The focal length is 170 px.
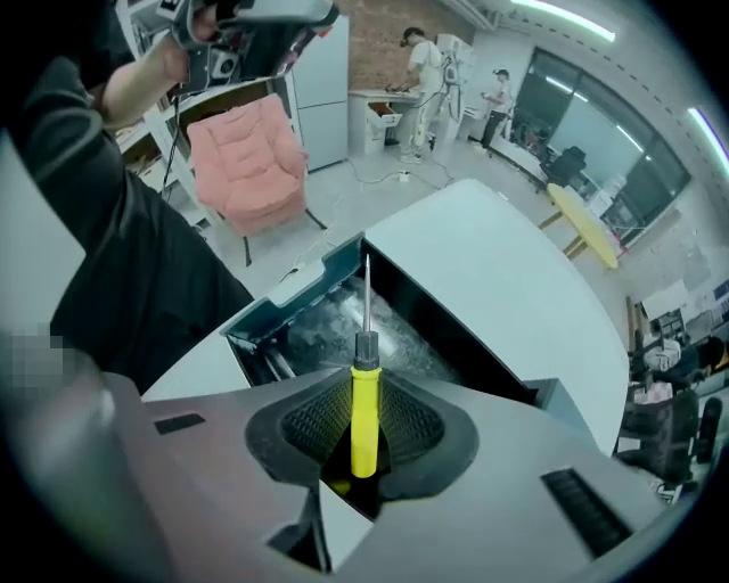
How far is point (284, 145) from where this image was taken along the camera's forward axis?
0.78 metres

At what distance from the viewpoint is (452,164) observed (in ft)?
6.57

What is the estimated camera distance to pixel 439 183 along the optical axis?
1683 mm

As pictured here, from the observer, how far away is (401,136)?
2.08 metres

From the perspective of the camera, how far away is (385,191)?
1.53m

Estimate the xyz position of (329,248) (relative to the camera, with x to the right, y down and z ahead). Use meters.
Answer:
(-0.250, -0.262, 1.188)

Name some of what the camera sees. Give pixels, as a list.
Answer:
- screwdriver (361, 415)
- open black container (463, 330)

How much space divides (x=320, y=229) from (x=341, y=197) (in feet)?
1.44

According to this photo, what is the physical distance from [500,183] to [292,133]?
276.1 cm

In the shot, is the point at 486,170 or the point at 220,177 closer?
the point at 220,177

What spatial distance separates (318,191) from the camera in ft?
4.96

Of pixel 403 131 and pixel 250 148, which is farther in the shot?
pixel 403 131

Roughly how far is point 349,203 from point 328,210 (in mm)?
194

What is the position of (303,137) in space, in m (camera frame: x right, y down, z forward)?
(-0.609, -1.470, 1.340)

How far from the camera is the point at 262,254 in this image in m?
1.16

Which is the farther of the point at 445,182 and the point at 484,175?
the point at 484,175

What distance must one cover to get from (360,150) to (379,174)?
65.9 cm

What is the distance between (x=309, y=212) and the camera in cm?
110.4
